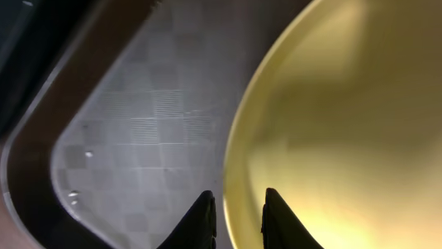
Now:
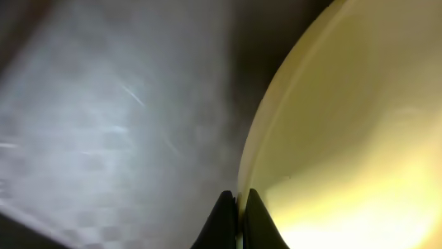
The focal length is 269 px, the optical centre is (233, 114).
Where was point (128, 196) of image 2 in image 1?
hidden
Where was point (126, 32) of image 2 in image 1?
[227, 30]
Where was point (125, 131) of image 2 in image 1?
[215, 145]
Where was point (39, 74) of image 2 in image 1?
[130, 77]
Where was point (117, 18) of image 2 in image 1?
[219, 14]
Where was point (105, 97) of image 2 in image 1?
[197, 105]
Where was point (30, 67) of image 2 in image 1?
[122, 70]
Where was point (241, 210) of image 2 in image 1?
on the gripper
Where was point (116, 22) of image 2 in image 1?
[216, 19]
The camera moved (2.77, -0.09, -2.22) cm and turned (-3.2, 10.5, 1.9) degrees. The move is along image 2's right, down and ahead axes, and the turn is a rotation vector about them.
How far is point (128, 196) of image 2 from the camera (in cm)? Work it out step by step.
In image 1: hidden, so can't triangulate
Depth by eye ≈ 15.7 cm
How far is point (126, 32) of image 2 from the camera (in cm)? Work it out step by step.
In image 1: (227, 30)
Lens distortion: small
With the camera's turn undone = (227, 30) rotated by (3.2, -10.5, -1.9) degrees = (173, 12)
Parallax in x = 173 − 126 = 47 px
Pixels from centre = 173 − 233 = -60 px
Depth = (focal length × move right − pixels from centre × move ahead) / parallax = (269 × 2.77 − (-60) × (-2.22)) / 47 = (745.13 − 133.2) / 47 = 611.93 / 47 = 13.0 cm
